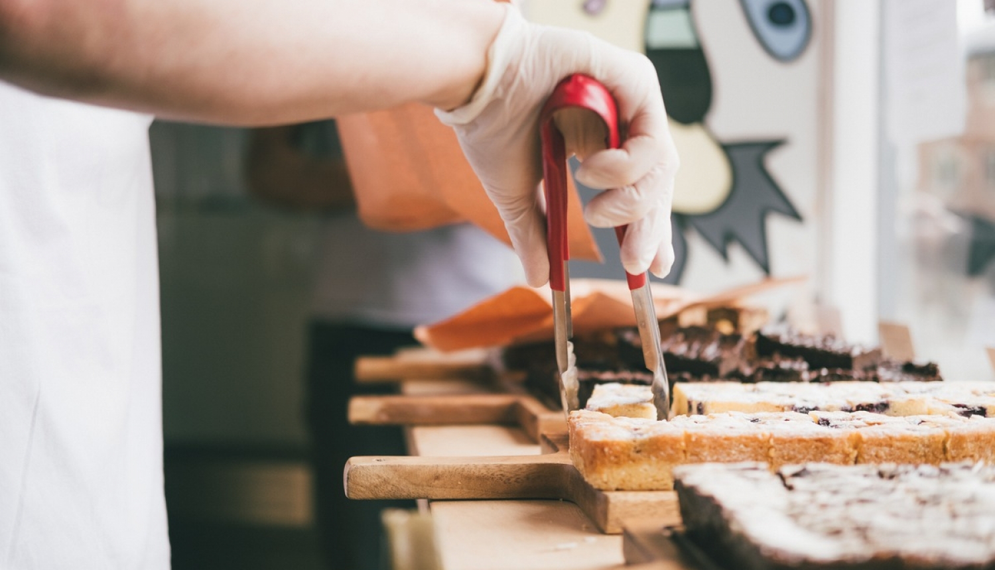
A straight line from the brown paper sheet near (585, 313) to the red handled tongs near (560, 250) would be 30 cm long.
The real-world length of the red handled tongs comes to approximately 22 cm.
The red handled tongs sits 76 cm from the camera.
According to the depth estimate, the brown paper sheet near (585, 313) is 105 cm from the camera.
